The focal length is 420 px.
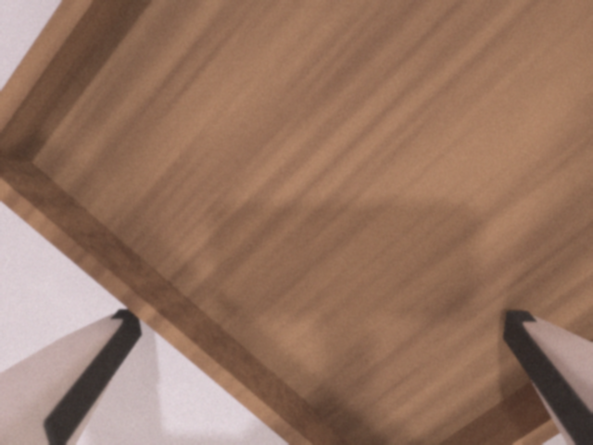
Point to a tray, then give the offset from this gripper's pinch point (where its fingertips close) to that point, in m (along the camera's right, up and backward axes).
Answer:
[323, 197], offset (0.001, 0.034, 0.006)

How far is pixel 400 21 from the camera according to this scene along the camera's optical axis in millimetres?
95

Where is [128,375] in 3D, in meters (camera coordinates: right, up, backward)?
(-0.054, -0.049, -0.133)

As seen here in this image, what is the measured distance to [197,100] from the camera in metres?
0.10

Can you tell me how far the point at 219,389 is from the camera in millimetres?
132

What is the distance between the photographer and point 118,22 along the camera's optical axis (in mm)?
100

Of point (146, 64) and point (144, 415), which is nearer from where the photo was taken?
point (146, 64)

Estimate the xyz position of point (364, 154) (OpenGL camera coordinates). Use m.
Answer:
(0.017, 0.017, -0.105)

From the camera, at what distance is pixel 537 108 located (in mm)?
98

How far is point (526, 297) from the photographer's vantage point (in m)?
0.11

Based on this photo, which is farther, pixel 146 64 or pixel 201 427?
pixel 201 427

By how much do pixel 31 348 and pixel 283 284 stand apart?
86mm

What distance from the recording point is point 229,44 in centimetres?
10.0

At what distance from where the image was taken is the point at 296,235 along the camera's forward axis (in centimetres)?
11.2

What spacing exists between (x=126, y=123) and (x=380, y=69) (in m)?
0.07

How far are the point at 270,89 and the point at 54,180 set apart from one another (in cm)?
6.4
